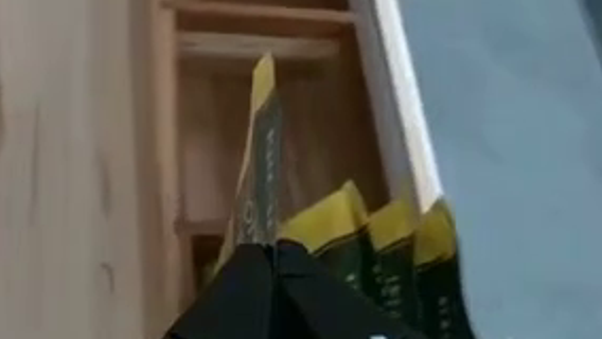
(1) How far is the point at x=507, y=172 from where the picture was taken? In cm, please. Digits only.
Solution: 140.6
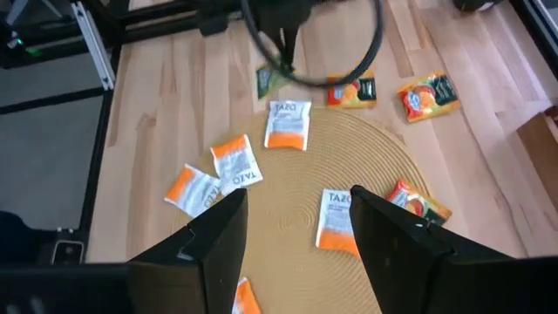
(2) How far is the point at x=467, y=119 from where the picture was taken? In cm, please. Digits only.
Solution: 40.5
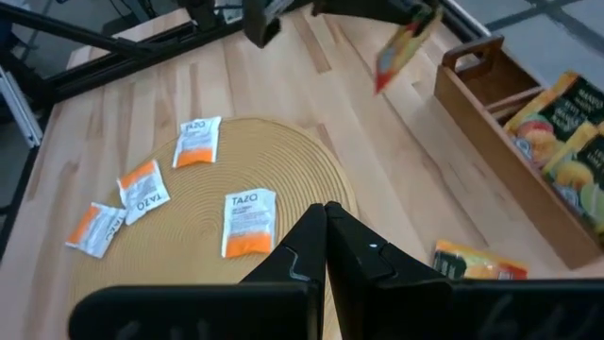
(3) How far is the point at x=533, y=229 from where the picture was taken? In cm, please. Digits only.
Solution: 28.8
